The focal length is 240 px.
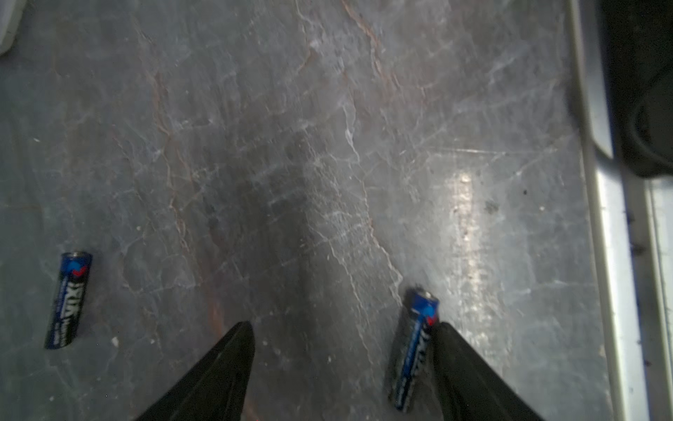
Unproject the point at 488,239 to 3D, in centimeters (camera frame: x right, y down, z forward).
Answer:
(6.1, 1.4, 9.7)

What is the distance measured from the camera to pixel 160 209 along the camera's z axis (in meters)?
0.116

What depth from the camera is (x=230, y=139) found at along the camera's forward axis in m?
0.112

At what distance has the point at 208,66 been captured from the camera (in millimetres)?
115

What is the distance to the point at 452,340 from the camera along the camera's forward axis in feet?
0.266

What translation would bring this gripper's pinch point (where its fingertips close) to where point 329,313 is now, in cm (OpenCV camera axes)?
(-0.4, -0.5, 1.0)

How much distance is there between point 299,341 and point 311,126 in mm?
91

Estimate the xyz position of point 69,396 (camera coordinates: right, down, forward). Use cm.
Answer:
(-13.7, 9.1, 11.9)

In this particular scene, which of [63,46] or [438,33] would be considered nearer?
[438,33]

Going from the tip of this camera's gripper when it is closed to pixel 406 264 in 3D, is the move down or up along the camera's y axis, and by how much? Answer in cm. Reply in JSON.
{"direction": "up", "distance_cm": 2.7}

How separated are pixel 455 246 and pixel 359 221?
4.1 centimetres

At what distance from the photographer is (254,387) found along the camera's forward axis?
0.107 metres

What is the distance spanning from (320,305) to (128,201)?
108 millimetres

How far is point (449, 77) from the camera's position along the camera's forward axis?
101mm

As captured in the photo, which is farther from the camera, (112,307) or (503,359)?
(112,307)

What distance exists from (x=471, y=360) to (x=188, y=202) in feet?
0.426

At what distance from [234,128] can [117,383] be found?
0.429 feet

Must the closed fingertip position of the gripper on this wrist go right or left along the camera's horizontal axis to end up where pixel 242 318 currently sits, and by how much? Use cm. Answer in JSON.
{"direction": "left", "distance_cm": 4.5}

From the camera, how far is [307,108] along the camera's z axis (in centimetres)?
10.8

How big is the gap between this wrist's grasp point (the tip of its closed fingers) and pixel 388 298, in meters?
0.026

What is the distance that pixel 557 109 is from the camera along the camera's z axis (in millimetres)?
95

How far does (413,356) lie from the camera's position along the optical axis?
0.097m

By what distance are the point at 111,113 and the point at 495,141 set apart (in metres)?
0.185

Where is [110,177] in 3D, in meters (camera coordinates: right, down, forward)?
(-0.118, -0.012, 0.120)

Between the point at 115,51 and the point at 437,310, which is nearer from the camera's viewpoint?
the point at 437,310
